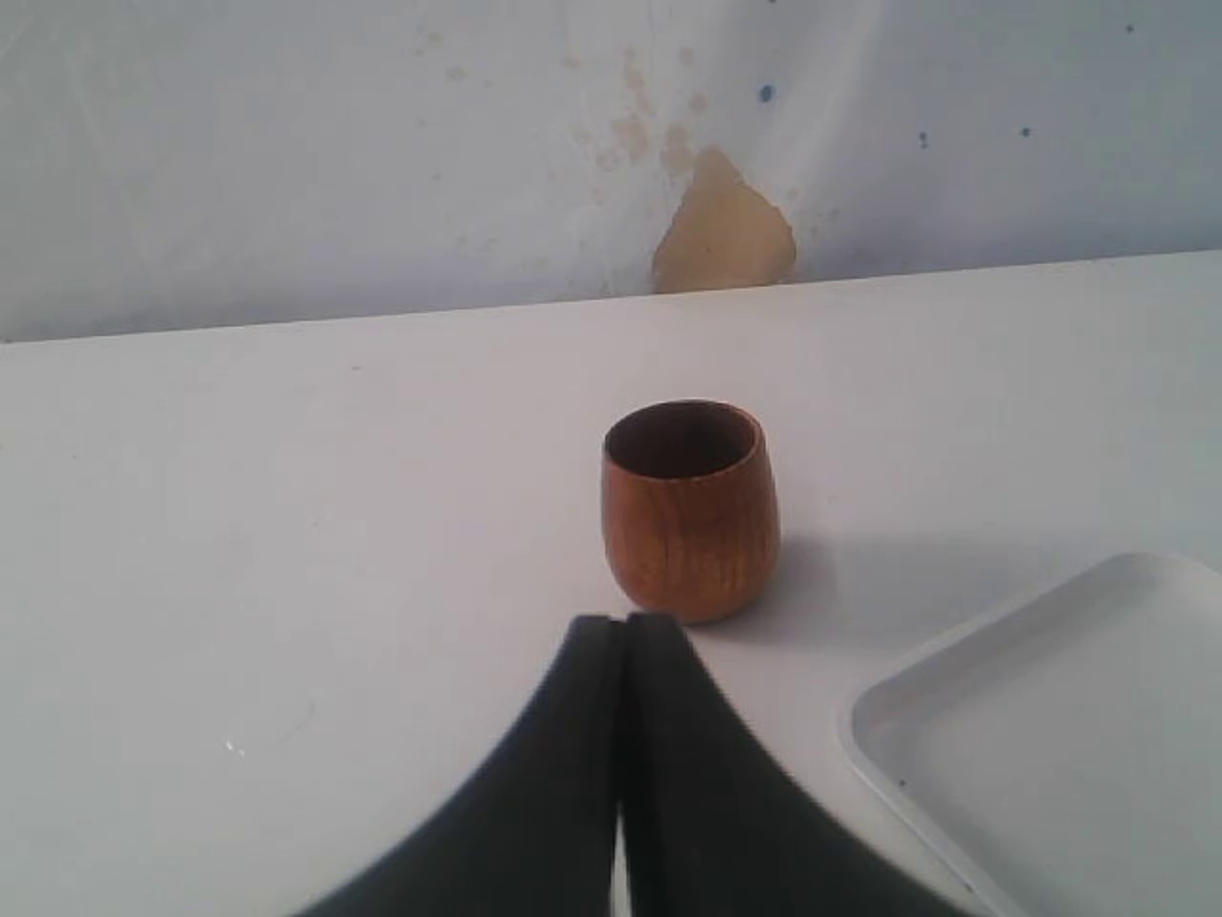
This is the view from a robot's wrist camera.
**Hey, how wide's the wooden cup? Report lengths in cm. Answer in a sentence.**
From the image, the width of the wooden cup is estimated at 7.2 centimeters.

**Could you estimate how far the tray is from the camera? Report lengths in cm. Tell me briefly.**
The depth of the tray is 32.2 centimeters.

**How far are the tray at pixel x=1070, y=738 and the wooden cup at pixel x=692, y=507 from each other? Report lengths in cm. Tell me briefly.**
The tray and the wooden cup are 15.0 centimeters apart.

